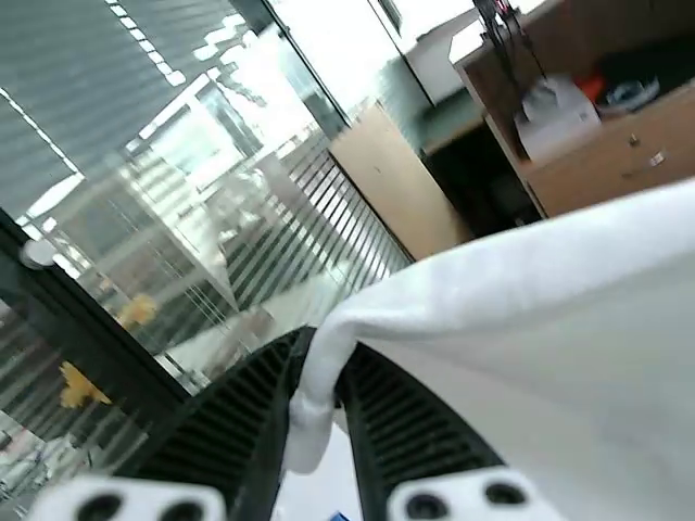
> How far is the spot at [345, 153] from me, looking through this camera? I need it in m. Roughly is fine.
Around 1.30 m.
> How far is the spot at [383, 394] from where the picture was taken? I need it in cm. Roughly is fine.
Roughly 10 cm.
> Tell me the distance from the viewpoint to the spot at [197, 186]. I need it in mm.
Roughly 912 mm.
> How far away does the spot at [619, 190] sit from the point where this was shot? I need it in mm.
The spot at [619, 190] sits about 1241 mm away.
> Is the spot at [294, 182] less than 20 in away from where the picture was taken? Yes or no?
No.
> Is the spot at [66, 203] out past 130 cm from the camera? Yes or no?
No.
